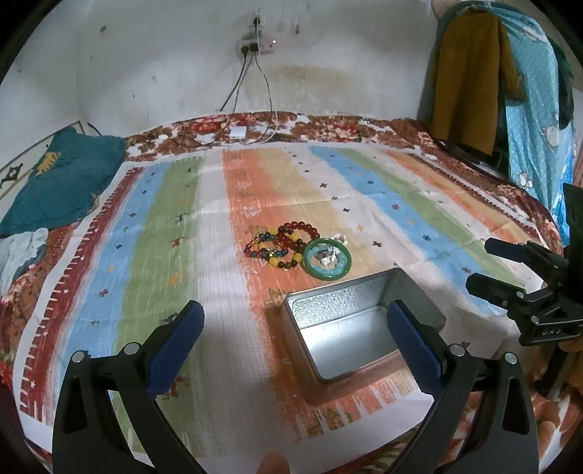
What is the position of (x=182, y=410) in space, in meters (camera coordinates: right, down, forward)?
(-0.109, 0.162, 0.148)

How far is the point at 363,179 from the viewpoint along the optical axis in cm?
59.8

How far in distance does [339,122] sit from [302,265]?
3.203ft

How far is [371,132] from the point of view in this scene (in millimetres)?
1021

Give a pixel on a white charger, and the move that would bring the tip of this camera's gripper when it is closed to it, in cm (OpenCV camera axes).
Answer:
(239,132), offset (-24.5, -50.7, 74.3)

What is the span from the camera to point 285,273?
1.036 ft

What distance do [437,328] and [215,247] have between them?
1.073ft

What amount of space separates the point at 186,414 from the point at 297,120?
1120 millimetres

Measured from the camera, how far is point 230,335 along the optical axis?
22.8 centimetres

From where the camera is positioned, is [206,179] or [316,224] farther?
[206,179]

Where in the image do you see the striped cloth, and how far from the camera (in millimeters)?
(164, 237), 356 millimeters

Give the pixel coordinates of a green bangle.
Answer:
(327, 259)

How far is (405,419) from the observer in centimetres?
14.9

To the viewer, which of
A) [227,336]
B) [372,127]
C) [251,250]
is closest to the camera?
[227,336]

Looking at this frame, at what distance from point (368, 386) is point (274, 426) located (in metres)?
0.102

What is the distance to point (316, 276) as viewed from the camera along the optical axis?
0.313 meters

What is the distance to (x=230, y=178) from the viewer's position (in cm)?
54.7

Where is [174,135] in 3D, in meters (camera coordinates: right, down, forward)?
(-0.557, -0.487, 0.838)

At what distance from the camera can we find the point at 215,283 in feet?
0.943

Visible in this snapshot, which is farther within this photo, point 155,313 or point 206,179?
point 206,179

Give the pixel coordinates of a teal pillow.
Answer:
(62,182)
